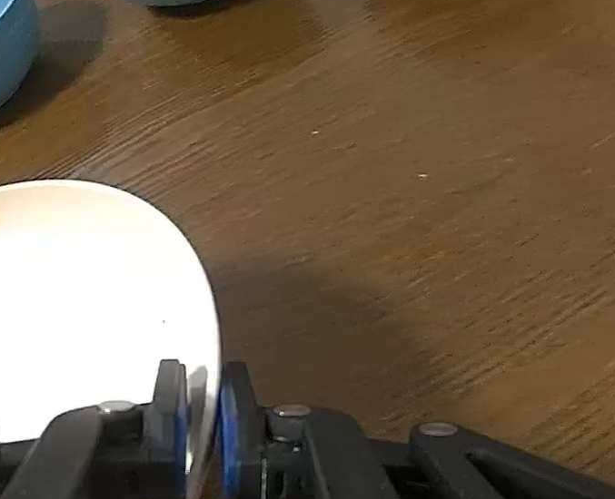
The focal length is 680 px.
[INFO] larger camera distance pixel (451, 383) or pixel (320, 160): pixel (320, 160)
[INFO] distance between pixel (460, 240) and pixel (78, 196) (centimeters): 16.7
[INFO] which farther pixel (517, 166) vs pixel (153, 90): pixel (153, 90)
[INFO] measured depth of pixel (460, 240) (centimeters): 28.9
[INFO] pixel (78, 196) vs pixel (458, 366) farther: pixel (458, 366)
[INFO] distance between pixel (517, 166) and pixel (153, 90) (centimeters): 22.8
